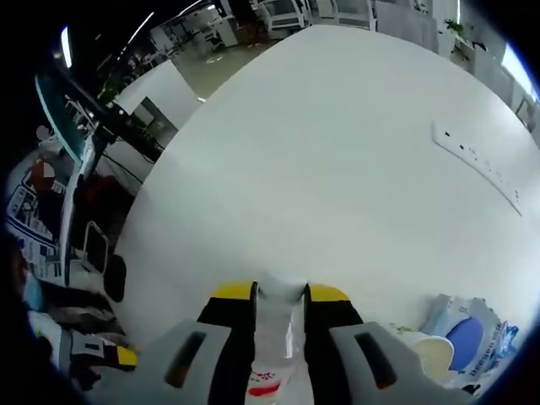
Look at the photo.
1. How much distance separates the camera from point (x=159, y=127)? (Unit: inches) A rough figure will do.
60
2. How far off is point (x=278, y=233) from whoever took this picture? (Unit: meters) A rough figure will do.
0.19
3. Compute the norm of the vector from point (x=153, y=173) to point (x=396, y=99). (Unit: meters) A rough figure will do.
0.48
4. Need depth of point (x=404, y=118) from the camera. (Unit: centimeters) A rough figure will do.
20
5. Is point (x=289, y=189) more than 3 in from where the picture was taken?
yes
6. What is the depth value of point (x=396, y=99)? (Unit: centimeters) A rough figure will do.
22
